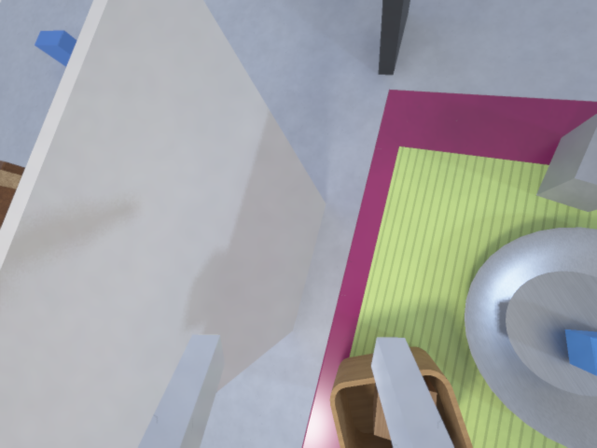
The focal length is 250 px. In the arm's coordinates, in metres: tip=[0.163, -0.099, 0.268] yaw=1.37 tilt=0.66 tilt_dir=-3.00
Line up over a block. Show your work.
Block: at (574, 169)
Where the gripper would land if lowered vertically: (341, 299)
Gap right in the picture ≈ 0.249 m
Gap up in the picture ≈ 0.146 m
Picture right, in the arm's axes = (cos(yaw), sin(yaw)) = (cos(1.37), sin(1.37)) = (0.199, 0.980)
Picture up, in the arm's axes = (-sin(yaw), cos(yaw)) = (-0.980, 0.199)
Move = gap right × picture right + gap up × picture up = 0.249 × (0.199, 0.980) + 0.146 × (-0.980, 0.199) = (-0.094, 0.273) m
Target = tip + move = (0.163, -0.099) + (-0.094, 0.273) = (0.069, 0.174) m
Length of the move = √((-0.094)² + 0.273²) = 0.289 m
Lined up to begin with (within 0.02 m)? 0.289 ≥ 0.02, so no
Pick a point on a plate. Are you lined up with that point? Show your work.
Plate: at (533, 329)
Where the gripper would land if lowered vertically: (341, 299)
Gap right in the picture ≈ 0.217 m
Gap up in the picture ≈ -0.023 m
Picture right, in the arm's axes = (cos(yaw), sin(yaw)) = (cos(1.37), sin(1.37)) = (0.199, 0.980)
Picture up, in the arm's axes = (-sin(yaw), cos(yaw)) = (-0.980, 0.199)
Move = gap right × picture right + gap up × picture up = 0.217 × (0.199, 0.980) + (-0.023) × (-0.980, 0.199) = (0.066, 0.208) m
Target = tip + move = (0.163, -0.099) + (0.066, 0.208) = (0.229, 0.109) m
Length of the move = √(0.066² + 0.208²) = 0.218 m
Lined up (within 0.02 m)? 0.218 ≥ 0.02, so no
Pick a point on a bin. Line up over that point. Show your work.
Bin: at (360, 402)
Where the gripper would land if lowered vertically: (341, 299)
Gap right in the picture ≈ 0.022 m
Gap up in the picture ≈ -0.125 m
Picture right, in the arm's axes = (cos(yaw), sin(yaw)) = (cos(1.37), sin(1.37)) = (0.199, 0.980)
Picture up, in the arm's axes = (-sin(yaw), cos(yaw)) = (-0.980, 0.199)
Move = gap right × picture right + gap up × picture up = 0.022 × (0.199, 0.980) + (-0.125) × (-0.980, 0.199) = (0.127, -0.003) m
Target = tip + move = (0.163, -0.099) + (0.127, -0.003) = (0.290, -0.102) m
Length of the move = √(0.127² + (-0.003)²) = 0.127 m
Lined up to begin with (within 0.02 m)? 0.127 ≥ 0.02, so no
